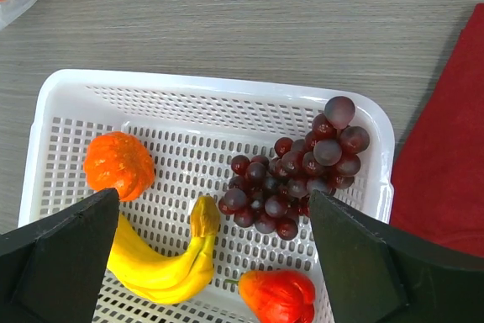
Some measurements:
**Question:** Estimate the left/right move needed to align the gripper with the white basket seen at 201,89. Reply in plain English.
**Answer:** That's 0.013 m to the left.

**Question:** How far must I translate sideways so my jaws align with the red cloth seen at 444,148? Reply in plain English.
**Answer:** My estimate is 0.205 m to the right.

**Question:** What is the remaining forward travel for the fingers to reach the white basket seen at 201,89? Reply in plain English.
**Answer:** 0.143 m from the fingertips.

